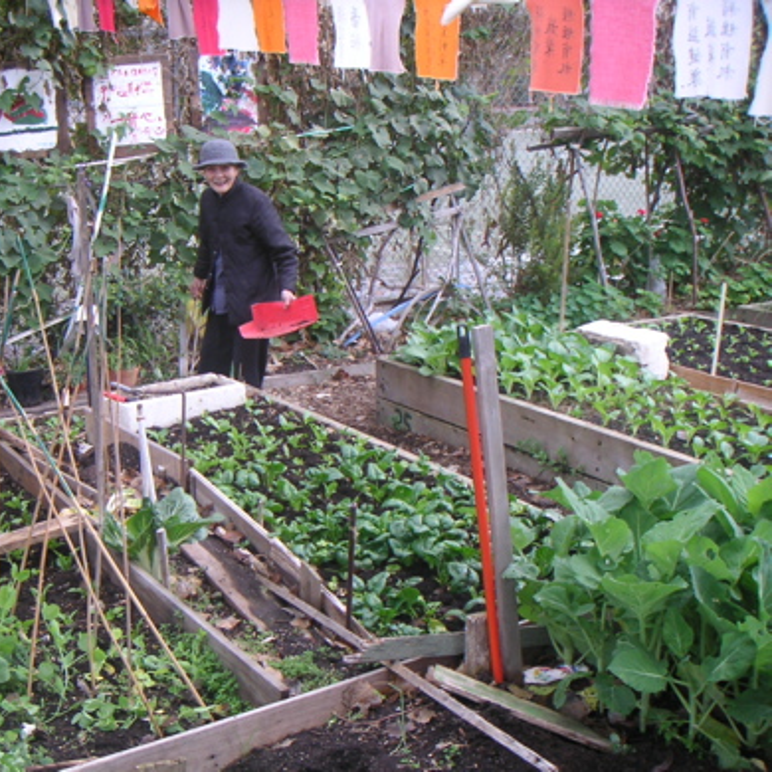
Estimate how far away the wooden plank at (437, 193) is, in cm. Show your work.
Edge pixels: (415, 200), (465, 185)
True size ~ 34.2 cm
Size in pixels = sqrt((465 - 415)**2 + (200 - 185)**2) = 52 px
Focal length ~ 1130 px
Distance = focal length * true size / size in pixels = 1130 * 34.2 / 52 = 743.2 cm
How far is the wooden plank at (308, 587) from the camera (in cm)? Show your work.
Edge pixels: (301, 561), (319, 607)
True size ~ 15.9 cm
Size in pixels = sqrt((319 - 301)**2 + (607 - 561)**2) = 49 px
Distance = focal length * true size / size in pixels = 1130 * 15.9 / 49 = 366.7 cm
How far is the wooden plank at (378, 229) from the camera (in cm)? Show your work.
Edge pixels: (353, 236), (398, 225)
True size ~ 30.0 cm
Size in pixels = sqrt((398 - 353)**2 + (236 - 225)**2) = 46 px
Distance = focal length * true size / size in pixels = 1130 * 30.0 / 46 = 737.0 cm
